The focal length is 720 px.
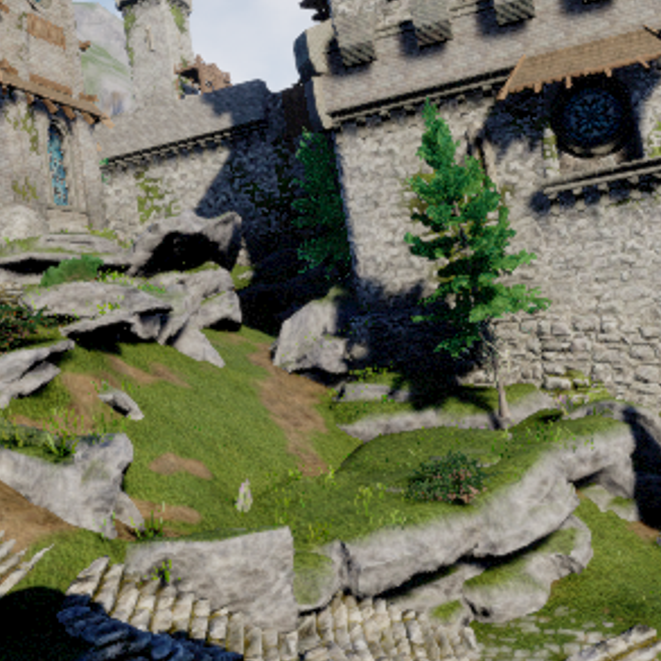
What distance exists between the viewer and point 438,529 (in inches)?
658

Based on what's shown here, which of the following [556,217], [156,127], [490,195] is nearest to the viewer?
[490,195]

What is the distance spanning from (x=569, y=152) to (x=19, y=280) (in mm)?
21810

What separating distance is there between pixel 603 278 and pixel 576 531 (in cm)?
1055

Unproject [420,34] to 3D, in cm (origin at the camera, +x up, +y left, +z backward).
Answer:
(1119, -341, -2637)

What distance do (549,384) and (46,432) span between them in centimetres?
1712

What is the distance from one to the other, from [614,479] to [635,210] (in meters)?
10.1

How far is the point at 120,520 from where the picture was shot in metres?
15.0

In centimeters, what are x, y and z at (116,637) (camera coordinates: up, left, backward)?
(-393, 276, -972)

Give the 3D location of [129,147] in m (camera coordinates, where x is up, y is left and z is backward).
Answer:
(12.01, 13.05, -46.39)

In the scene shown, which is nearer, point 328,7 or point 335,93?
point 335,93

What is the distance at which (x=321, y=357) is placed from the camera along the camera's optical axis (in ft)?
91.4

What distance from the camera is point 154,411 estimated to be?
20.0m

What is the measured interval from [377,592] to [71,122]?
27.1 m

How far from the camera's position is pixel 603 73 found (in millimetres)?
25275

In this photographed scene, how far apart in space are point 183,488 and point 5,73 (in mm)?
22071

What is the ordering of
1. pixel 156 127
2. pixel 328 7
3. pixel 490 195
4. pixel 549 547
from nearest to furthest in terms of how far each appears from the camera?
pixel 549 547
pixel 490 195
pixel 328 7
pixel 156 127

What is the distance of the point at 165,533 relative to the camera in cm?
1519

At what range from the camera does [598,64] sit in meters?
24.2

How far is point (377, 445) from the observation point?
22.7 meters

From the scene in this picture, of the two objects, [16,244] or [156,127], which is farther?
[156,127]

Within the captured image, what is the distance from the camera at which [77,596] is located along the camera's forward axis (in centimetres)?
1188

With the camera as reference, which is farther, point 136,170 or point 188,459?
point 136,170
